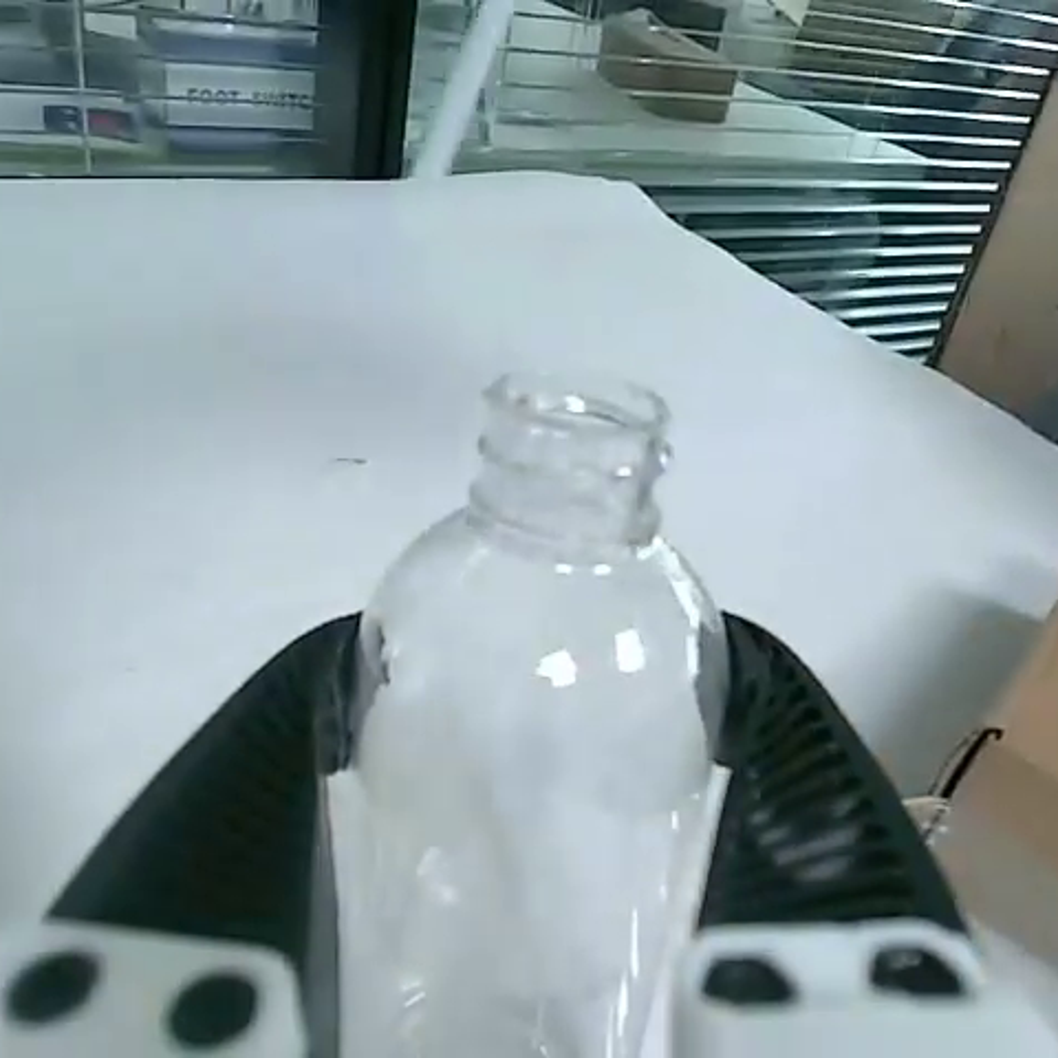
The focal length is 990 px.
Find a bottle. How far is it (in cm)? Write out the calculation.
Position in the image: (543, 644)
Edges: (353, 710), (714, 732)
Apparent span = √((714 − 353)² + (732 − 710)²) = 362 px
Real span ≈ 4.5 cm
Depth = focal length × real span ÷ apparent span = 990 × 4.5 ÷ 362 = 12.3 cm
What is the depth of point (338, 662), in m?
0.12
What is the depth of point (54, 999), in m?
0.07
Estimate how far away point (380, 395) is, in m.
0.41
